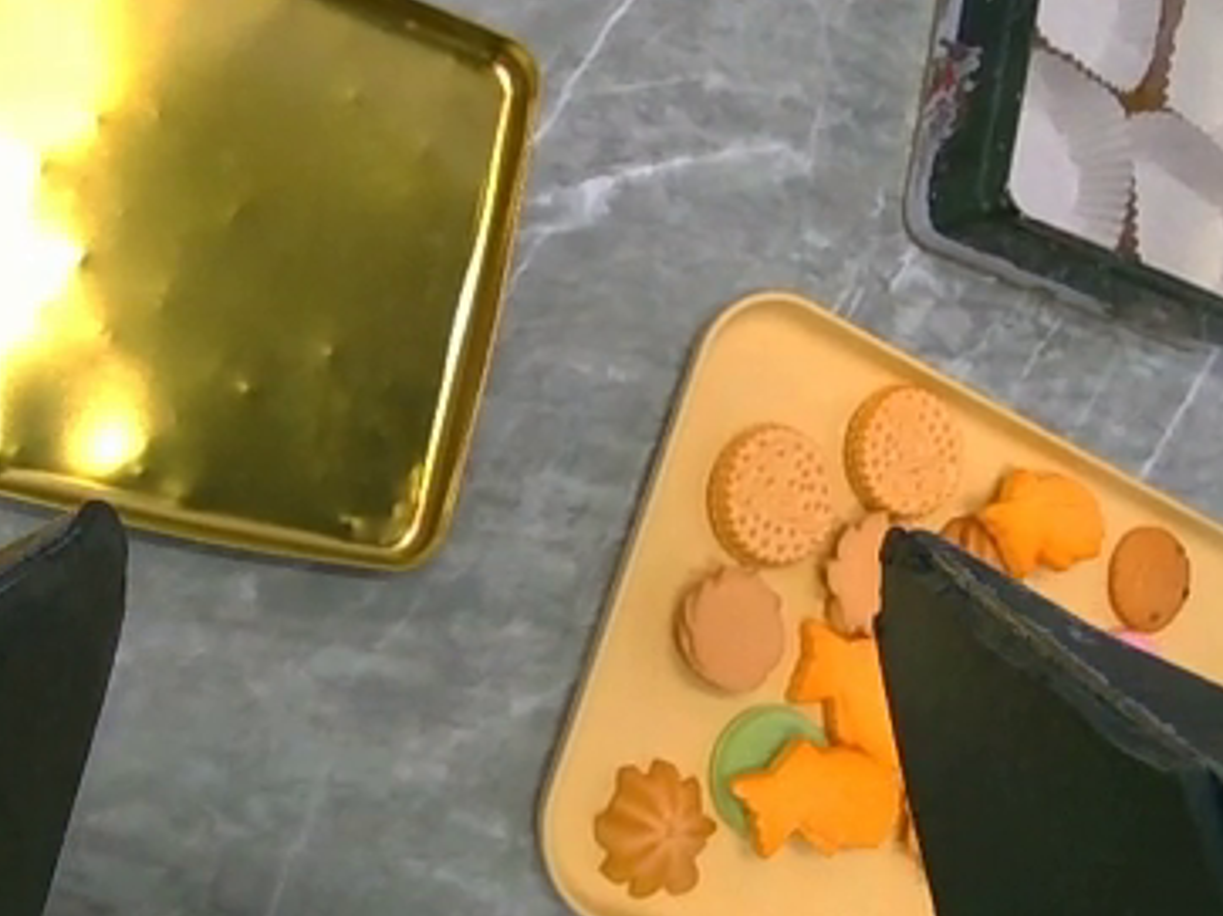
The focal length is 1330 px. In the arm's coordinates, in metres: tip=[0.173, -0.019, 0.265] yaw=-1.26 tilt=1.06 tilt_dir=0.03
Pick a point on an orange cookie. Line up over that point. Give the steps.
Orange cookie: pixel (768, 498)
Spot straight below the gripper: (144, 538)
Gap right in the image ≈ 0.204 m
Gap up in the image ≈ 0.016 m
Image right, in the arm's axes = (cos(yaw), sin(yaw)) = (cos(-1.26), sin(-1.26)) = (0.306, -0.952)
Image up, in the arm's axes = (-sin(yaw), cos(yaw)) = (0.952, 0.306)
Move = gap right * image right + gap up * image up = 0.204 * (0.306, -0.952) + 0.016 * (0.952, 0.306) = (0.078, -0.189) m
New position = tip + move = (0.173, -0.019) + (0.078, -0.189) = (0.251, -0.208) m
Length of the move = sqrt(0.078^2 + (-0.189)^2) = 0.204 m
Lined up to begin with (within 0.02 m)? 0.204 >= 0.02, so no
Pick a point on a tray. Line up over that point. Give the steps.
Tray: pixel (190, 255)
Spot straight below the gripper: (144, 538)
Gap right in the image ≈ 0.009 m
Gap up in the image ≈ 0.083 m
Image right, in the arm's axes = (cos(yaw), sin(yaw)) = (cos(-1.26), sin(-1.26)) = (0.306, -0.952)
Image up, in the arm's axes = (-sin(yaw), cos(yaw)) = (0.952, 0.306)
Move = gap right * image right + gap up * image up = 0.009 * (0.306, -0.952) + 0.083 * (0.952, 0.306) = (0.082, 0.017) m
New position = tip + move = (0.173, -0.019) + (0.082, 0.017) = (0.255, -0.002) m
Length of the move = sqrt(0.082^2 + 0.017^2) = 0.084 m
Lined up to begin with (within 0.02 m)? 0.084 >= 0.02, so no
